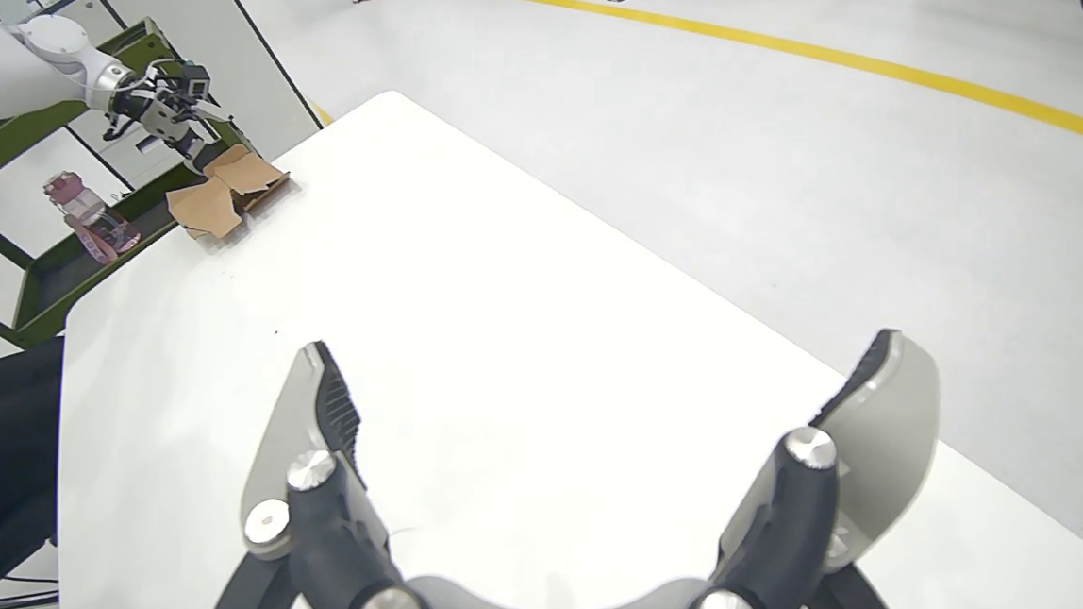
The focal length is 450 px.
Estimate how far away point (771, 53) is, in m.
1.743
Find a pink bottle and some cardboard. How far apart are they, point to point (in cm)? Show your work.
Pink bottle: at (106, 233), depth ≈ 90.5 cm
Cardboard: at (243, 177), depth ≈ 60.4 cm
Offset in the image plane ≈ 58.2 cm
Depth offset = 90.5 - 60.4 = 30.1 cm
Total distance = √(offset in the image plane² + depth offset²) = √(58.2² + 30.1²) = 65.5 cm
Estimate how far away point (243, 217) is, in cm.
59.9
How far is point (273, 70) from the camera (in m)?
1.274
